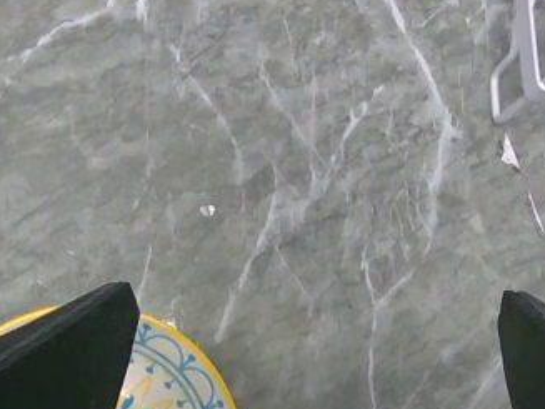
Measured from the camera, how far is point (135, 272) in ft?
1.08

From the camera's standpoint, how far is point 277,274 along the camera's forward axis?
33.7cm

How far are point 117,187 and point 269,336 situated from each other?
4.19 inches

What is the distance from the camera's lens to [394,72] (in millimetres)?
375

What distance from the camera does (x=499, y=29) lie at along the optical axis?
15.47 inches

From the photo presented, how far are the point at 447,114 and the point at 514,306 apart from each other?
0.26 m

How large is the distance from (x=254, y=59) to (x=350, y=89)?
0.185 feet

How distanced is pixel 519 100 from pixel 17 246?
285 millimetres

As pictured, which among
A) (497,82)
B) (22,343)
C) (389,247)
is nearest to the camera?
(22,343)

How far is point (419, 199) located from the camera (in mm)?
357

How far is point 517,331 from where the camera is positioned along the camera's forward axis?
130mm

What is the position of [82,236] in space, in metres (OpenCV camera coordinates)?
(-0.092, 0.016, 0.329)

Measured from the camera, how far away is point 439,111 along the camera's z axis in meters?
0.37

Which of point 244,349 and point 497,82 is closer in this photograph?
point 244,349

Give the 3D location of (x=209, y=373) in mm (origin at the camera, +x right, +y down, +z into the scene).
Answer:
(-25, 69, 268)

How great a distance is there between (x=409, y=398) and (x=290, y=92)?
176 mm

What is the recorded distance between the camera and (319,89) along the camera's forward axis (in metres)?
0.37

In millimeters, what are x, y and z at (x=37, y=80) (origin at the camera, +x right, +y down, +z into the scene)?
(-118, -62, 346)

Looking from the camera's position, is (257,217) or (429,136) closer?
(257,217)

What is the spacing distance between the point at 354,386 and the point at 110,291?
21.5 centimetres

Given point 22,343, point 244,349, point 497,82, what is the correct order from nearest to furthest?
point 22,343
point 244,349
point 497,82

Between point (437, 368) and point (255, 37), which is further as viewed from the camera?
point (255, 37)

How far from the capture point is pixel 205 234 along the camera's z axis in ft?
1.11
